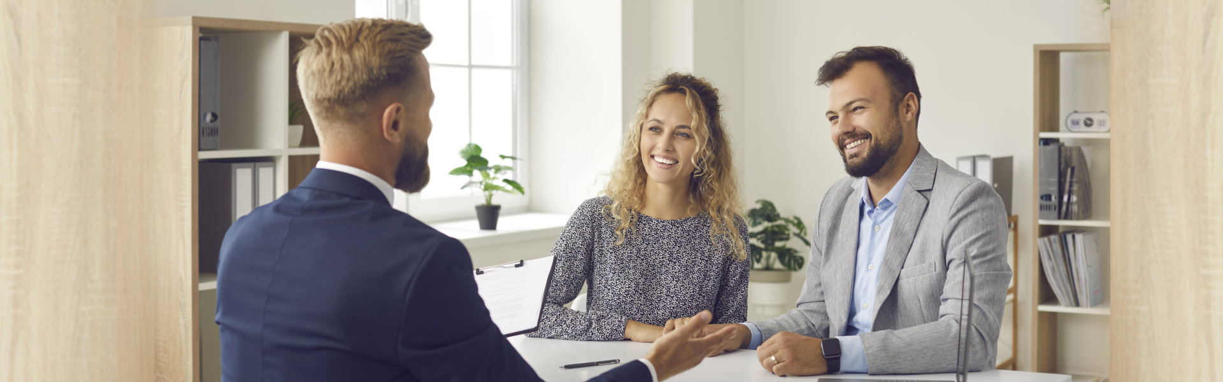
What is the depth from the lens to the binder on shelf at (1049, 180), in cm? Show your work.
Edge pixels: (1051, 140), (1050, 219)
Actual size across the view ~ 32.5 cm
Apparent size = sqrt((1051 - 1050)**2 + (219 - 140)**2) = 79 px
Focal length ~ 880 px
Distance from the camera = focal length * actual size / apparent size = 880 * 32.5 / 79 = 362.0 cm
